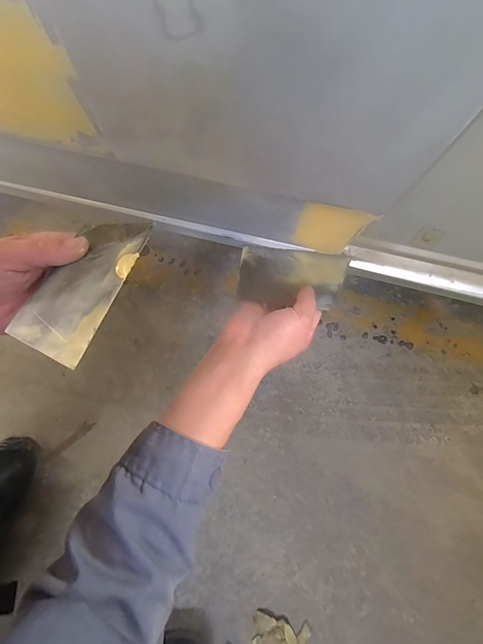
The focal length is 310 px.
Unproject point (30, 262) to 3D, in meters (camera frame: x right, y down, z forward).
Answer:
(-0.162, -0.046, 0.235)

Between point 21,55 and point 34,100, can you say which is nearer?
point 21,55

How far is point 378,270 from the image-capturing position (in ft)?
1.210

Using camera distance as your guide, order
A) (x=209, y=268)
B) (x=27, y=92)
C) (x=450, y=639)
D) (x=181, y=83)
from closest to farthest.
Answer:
(x=181, y=83)
(x=27, y=92)
(x=450, y=639)
(x=209, y=268)

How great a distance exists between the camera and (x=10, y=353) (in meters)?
0.637

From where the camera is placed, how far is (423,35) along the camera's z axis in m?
0.154

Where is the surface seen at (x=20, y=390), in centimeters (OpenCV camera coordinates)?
(-43.4, 13.4, 60.9)

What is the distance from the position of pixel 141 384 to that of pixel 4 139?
16.82 inches

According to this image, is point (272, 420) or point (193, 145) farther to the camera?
point (272, 420)

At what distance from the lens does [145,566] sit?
0.243m

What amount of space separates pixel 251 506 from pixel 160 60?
1.920 ft

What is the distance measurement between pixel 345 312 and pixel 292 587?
48.5 centimetres

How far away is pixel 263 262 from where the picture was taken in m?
0.378

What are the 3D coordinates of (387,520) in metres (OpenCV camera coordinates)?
(0.240, 0.325, 0.516)

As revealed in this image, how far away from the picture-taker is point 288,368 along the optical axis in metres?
0.612

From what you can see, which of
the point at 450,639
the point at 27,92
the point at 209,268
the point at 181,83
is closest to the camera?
the point at 181,83

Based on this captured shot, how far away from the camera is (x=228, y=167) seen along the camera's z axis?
265 millimetres

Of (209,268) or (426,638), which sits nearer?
(426,638)

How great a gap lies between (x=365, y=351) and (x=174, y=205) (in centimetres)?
46.8

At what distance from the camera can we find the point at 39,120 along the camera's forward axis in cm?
27.3

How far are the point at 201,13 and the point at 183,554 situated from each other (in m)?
0.374

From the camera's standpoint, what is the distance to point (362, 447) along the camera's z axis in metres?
0.561

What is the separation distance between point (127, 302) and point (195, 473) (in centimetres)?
49.6
